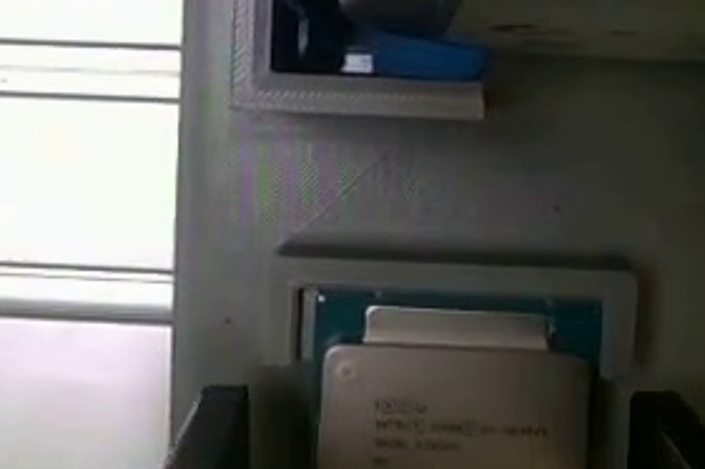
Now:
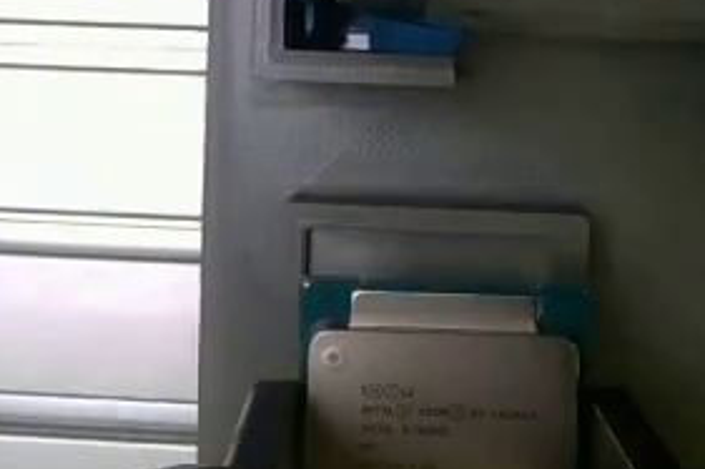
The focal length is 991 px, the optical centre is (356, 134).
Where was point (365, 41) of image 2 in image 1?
[366, 63]
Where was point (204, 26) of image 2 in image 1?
[177, 45]
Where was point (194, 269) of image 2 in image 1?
[163, 330]
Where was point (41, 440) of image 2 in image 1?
out of view
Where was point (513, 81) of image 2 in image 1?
[541, 110]
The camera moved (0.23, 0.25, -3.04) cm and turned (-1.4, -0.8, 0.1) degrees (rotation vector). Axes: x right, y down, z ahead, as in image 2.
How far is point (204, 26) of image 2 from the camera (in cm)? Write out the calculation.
Same point in image 1: (177, 45)
Lens distortion: small
Without the rotation = (177, 45) rotated by (1.4, 0.8, -0.1) degrees = (191, 21)
Parallax in x = 191 - 204 = -13 px
Pixels from centre = 191 - 356 = -165 px
Depth = (focal length * move right - pixels from centre * move ahead) / parallax = (991 * 0.23 - (-165) * (-3.04)) / (-13) = (227.93 - 501.6) / (-13) = -273.67 / (-13) = 21.1 cm
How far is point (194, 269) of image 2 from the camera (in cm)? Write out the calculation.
Same point in image 1: (163, 330)
Lens distortion: small
Without the rotation = (163, 330) rotated by (1.4, 0.8, -0.1) degrees = (178, 305)
Parallax in y = 305 - 269 = 36 px
Pixels from centre = 305 - 134 = 171 px
Depth = (focal length * move down - pixels from centre * move ahead) / parallax = (991 * 0.25 - 171 * (-3.04)) / 36 = (247.75 - (-519.84)) / 36 = 767.59 / 36 = 21.3 cm
